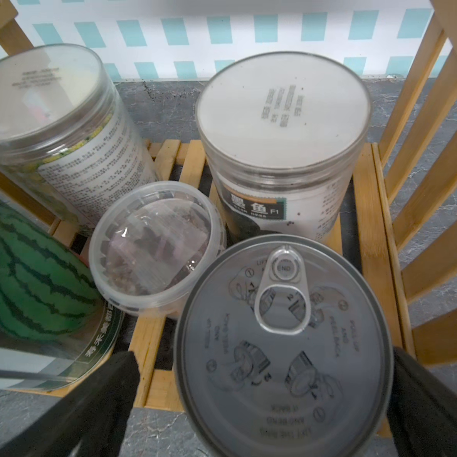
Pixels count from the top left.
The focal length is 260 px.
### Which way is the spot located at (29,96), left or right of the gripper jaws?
left

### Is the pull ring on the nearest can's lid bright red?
No, it's silver-grey.

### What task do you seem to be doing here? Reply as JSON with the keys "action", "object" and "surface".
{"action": "picking up or placing", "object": "can with a pull-ring lid", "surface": "slatted wooden shelf"}

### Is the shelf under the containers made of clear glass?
No, it's wooden slats.

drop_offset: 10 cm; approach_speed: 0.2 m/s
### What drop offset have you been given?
10 cm

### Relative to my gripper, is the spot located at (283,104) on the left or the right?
right

